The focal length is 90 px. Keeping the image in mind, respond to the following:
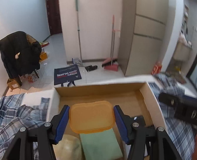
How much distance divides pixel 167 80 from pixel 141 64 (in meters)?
1.064

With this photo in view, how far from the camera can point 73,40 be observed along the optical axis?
4.355 feet

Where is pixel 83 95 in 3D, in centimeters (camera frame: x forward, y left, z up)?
(22.3, 3.8, -4.0)

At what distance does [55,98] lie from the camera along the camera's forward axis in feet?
0.617

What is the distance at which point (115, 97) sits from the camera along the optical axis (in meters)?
0.228

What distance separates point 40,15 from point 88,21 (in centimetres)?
260.5

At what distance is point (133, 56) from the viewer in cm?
113.4

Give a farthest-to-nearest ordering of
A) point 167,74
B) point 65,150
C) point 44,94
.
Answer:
point 167,74 → point 44,94 → point 65,150

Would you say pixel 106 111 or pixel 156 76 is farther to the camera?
pixel 156 76

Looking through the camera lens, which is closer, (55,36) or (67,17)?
(67,17)

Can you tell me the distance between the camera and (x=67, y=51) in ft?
4.805

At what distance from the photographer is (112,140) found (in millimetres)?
148

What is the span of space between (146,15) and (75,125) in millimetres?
1193

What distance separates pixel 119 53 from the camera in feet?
4.904

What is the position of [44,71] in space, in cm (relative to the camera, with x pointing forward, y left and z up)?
(147.1, 100.2, 17.7)

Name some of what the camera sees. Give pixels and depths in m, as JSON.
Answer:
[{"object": "cream round tin", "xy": [68, 153], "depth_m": 0.082}, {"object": "open cardboard box", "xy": [152, 100], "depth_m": 0.190}, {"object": "orange plastic lid", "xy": [91, 117], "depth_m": 0.099}, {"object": "green flat case", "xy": [100, 147], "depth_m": 0.137}]

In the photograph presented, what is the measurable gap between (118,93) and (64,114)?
6.89 inches

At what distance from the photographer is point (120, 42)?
4.625ft
